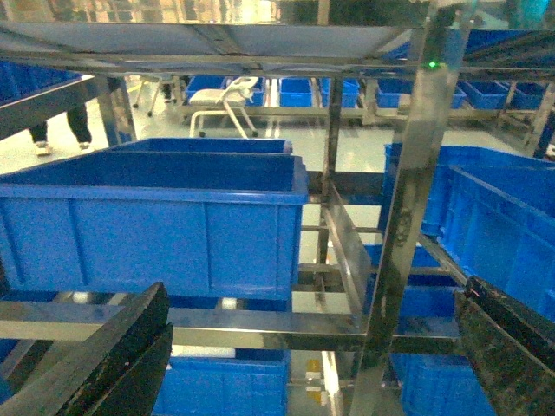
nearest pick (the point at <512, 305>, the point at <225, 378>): The point at <512, 305>.
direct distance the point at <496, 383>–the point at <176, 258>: 0.466 m.
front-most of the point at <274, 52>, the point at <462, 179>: The point at <274, 52>.
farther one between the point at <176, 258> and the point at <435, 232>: The point at <435, 232>.
